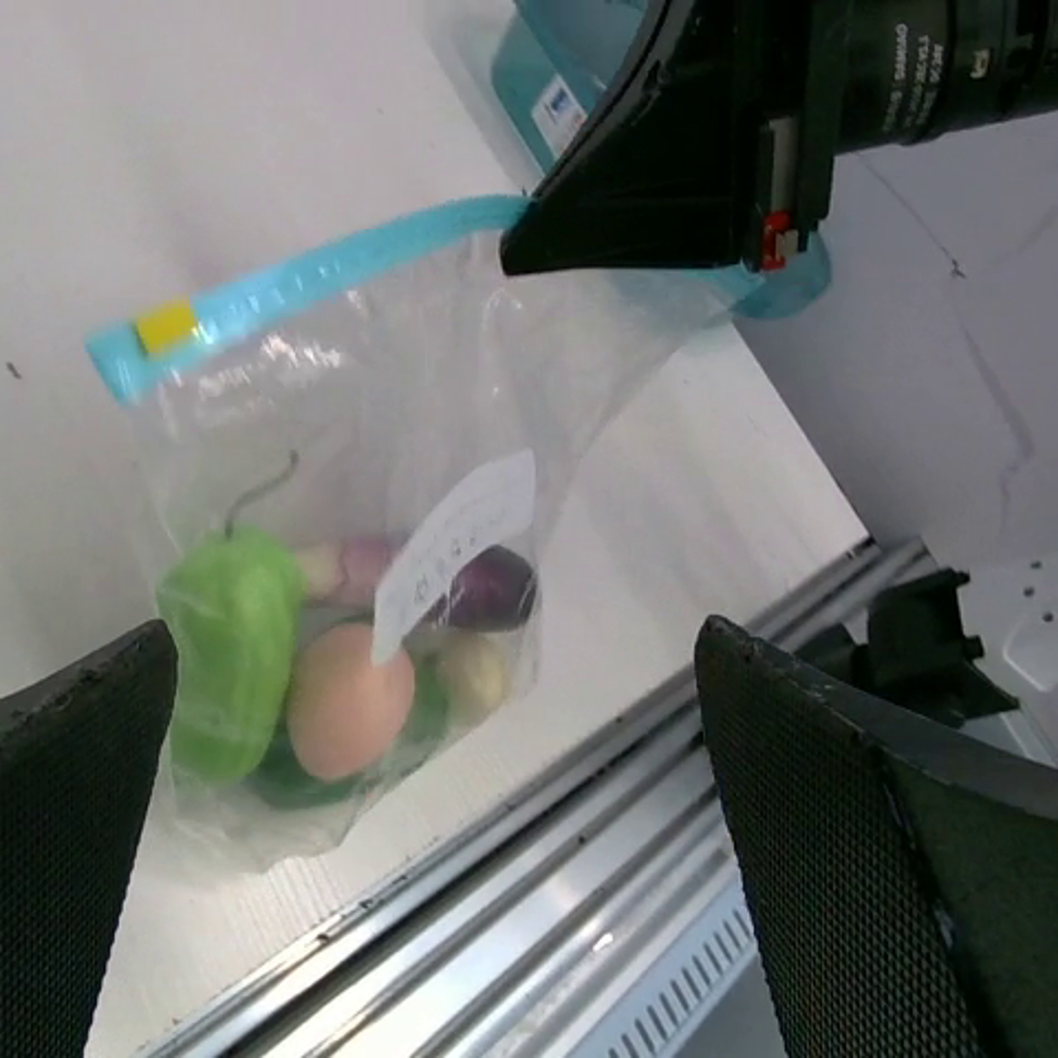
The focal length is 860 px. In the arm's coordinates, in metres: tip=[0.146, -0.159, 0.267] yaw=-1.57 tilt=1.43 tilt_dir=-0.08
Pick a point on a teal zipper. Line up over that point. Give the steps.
Teal zipper: pixel (395, 243)
Spot straight below the gripper: (118, 860)
Offset right in the image ≈ 0.012 m
Offset up in the image ≈ 0.149 m
Image right, in the arm's axes = (cos(yaw), sin(yaw)) = (cos(-1.57), sin(-1.57)) = (0.001, -1.000)
Image up, in the arm's axes = (-sin(yaw), cos(yaw)) = (1.000, 0.001)
Move = offset right × image right + offset up × image up = 0.012 × (0.001, -1.000) + 0.149 × (1.000, 0.001) = (0.149, -0.012) m
New position = tip + move = (0.146, -0.159) + (0.149, -0.012) = (0.295, -0.171) m
Distance to move = √(0.149² + (-0.012)²) = 0.149 m
Lined up already (within 0.02 m)? 0.149 ≥ 0.02, so no
